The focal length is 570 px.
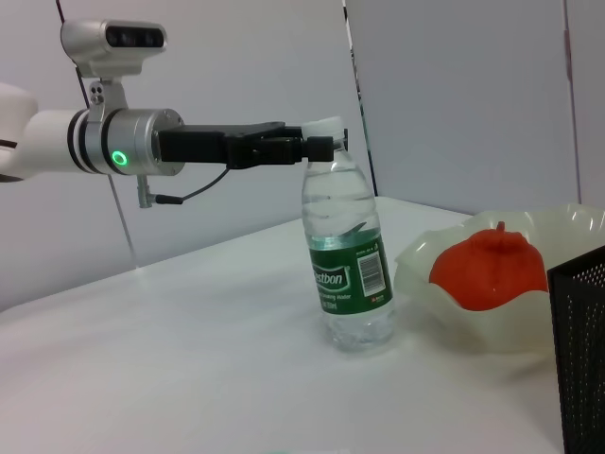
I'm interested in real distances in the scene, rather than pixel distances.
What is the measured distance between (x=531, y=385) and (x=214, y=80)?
61.5cm

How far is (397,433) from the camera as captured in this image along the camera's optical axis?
1.182 feet

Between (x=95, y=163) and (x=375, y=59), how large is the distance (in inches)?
20.25

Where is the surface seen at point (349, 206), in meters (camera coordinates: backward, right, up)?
(-0.426, 0.030, 0.016)

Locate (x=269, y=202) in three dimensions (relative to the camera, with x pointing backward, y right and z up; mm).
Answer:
(-909, -62, 40)

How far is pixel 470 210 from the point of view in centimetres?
77.5

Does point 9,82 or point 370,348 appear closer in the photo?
point 370,348

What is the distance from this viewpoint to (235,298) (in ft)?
2.103

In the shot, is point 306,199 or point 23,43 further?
point 23,43

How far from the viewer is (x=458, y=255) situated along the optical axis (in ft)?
1.541

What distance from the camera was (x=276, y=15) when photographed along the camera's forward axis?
841mm

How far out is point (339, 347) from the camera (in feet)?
1.553

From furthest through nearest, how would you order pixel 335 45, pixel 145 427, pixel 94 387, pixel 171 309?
pixel 335 45, pixel 171 309, pixel 94 387, pixel 145 427

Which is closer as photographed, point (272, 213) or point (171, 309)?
point (171, 309)

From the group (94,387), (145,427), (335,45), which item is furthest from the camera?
(335,45)

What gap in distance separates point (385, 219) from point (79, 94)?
0.448 meters

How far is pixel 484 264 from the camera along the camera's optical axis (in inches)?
17.89

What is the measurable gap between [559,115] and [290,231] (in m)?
0.411

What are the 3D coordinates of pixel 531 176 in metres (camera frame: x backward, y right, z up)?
(-0.660, 0.255, 0.059)

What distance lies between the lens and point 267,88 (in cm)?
86.1

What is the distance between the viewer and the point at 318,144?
1.349 feet

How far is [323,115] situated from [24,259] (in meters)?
0.481

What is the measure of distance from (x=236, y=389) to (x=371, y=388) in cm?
10.9
